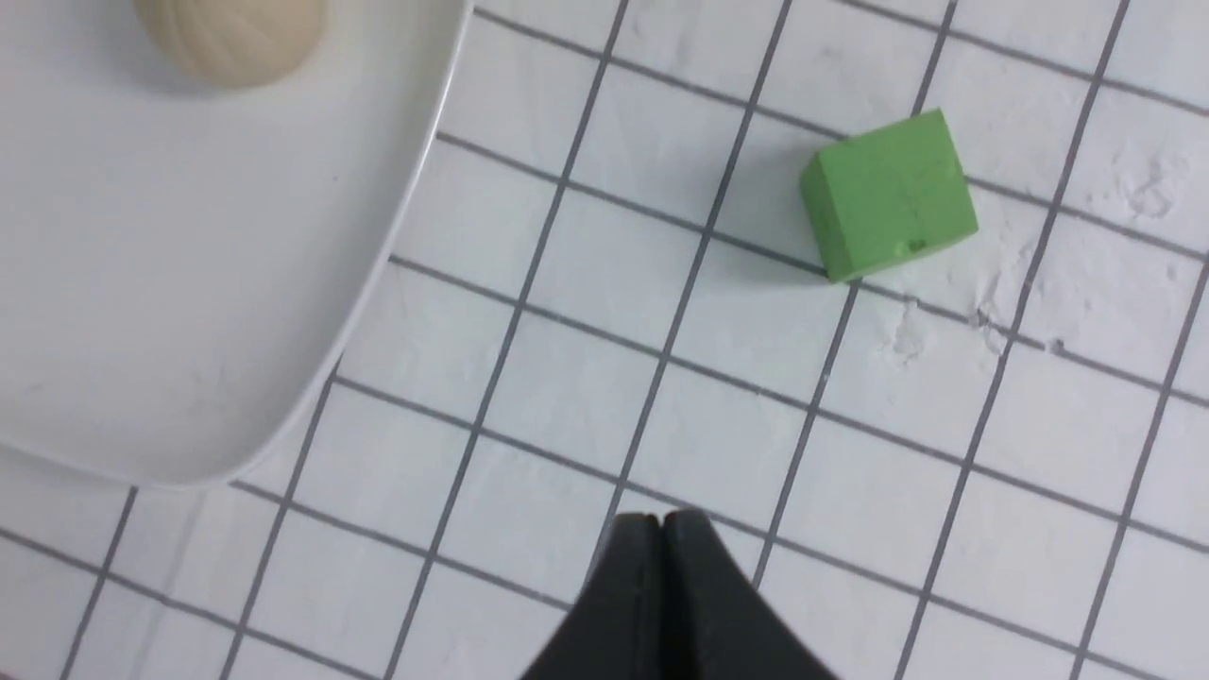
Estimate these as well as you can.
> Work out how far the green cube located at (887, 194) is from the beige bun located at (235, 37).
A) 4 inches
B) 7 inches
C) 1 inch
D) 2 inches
B
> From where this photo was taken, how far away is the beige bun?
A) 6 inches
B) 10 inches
B
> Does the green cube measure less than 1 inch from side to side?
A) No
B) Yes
A
